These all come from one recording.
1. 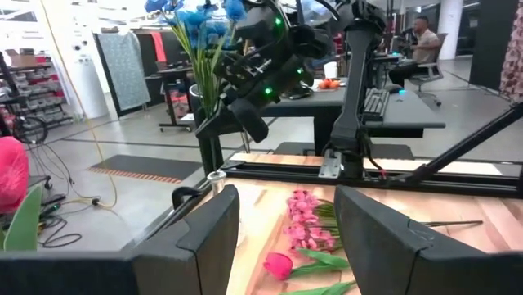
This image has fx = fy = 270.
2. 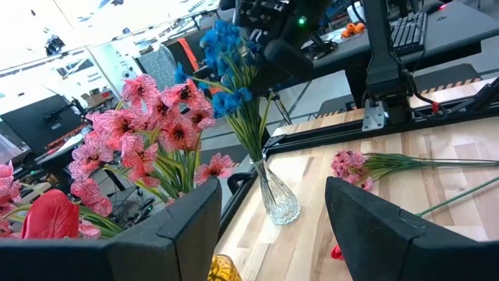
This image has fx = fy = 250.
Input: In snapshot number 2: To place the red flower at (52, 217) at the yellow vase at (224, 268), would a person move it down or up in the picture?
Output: down
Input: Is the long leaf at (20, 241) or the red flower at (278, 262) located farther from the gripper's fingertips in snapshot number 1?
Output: the red flower
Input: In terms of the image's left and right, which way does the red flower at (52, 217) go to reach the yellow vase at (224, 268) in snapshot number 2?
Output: right
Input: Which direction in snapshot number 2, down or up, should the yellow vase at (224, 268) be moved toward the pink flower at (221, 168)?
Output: up
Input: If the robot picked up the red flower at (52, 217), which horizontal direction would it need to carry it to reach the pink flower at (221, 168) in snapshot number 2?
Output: right
